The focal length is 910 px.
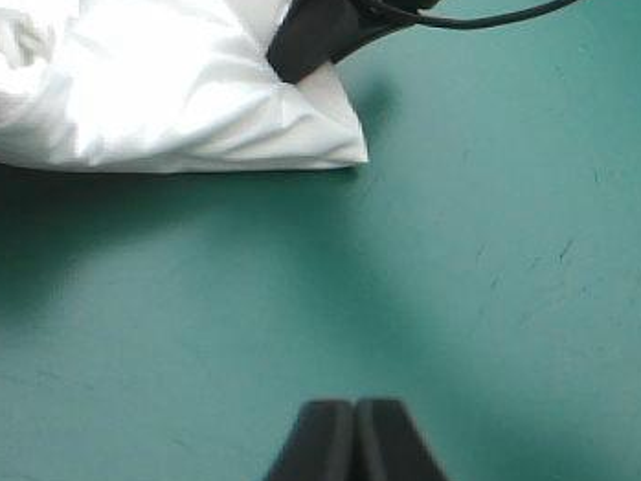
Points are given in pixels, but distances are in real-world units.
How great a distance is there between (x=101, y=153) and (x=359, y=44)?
0.144m

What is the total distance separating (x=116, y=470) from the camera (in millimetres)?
357

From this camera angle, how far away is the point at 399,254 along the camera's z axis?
0.454 m

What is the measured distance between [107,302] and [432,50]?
264 mm

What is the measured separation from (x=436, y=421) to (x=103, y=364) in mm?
148

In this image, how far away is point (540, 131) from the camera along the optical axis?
0.536 m

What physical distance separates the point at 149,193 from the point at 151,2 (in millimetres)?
98

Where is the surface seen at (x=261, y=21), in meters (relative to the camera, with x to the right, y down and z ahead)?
(-0.031, -0.115, 0.475)

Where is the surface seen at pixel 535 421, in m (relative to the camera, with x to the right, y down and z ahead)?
(0.101, 0.085, 0.424)

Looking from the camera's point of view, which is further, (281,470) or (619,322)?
(619,322)

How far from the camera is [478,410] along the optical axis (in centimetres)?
41.8

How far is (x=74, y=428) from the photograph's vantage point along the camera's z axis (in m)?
0.361

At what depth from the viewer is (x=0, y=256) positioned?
1.291 ft

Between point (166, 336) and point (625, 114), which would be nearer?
point (166, 336)

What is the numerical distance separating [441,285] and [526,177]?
10.0 cm

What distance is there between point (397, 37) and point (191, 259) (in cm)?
21.1

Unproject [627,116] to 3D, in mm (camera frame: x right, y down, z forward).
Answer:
(193, -78, 567)

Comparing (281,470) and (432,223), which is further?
(432,223)

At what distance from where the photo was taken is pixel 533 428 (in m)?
0.421

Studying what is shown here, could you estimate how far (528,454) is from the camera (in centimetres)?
41.3

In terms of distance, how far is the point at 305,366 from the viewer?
1.330ft

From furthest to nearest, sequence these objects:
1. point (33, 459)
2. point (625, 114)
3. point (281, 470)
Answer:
point (625, 114) → point (33, 459) → point (281, 470)

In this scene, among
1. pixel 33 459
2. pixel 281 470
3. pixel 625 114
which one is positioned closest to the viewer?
pixel 281 470
